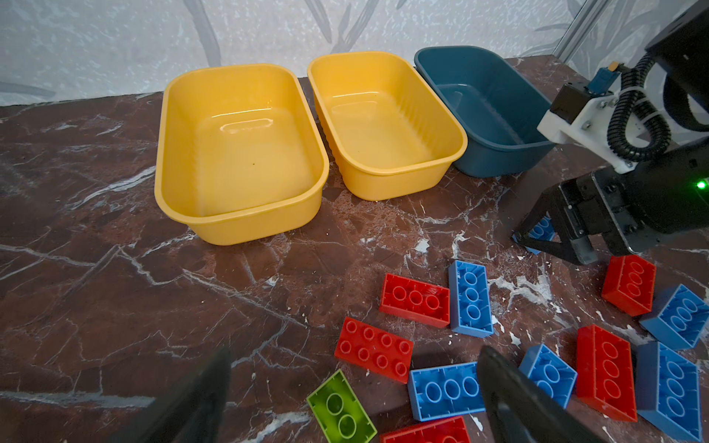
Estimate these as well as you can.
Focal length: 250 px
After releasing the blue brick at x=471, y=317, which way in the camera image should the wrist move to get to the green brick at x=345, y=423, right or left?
left
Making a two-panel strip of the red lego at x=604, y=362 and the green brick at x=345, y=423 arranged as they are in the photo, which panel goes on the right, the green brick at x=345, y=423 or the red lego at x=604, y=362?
the red lego
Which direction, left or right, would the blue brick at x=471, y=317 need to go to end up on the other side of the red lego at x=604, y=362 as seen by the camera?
right
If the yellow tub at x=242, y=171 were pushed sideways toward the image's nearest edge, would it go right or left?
left
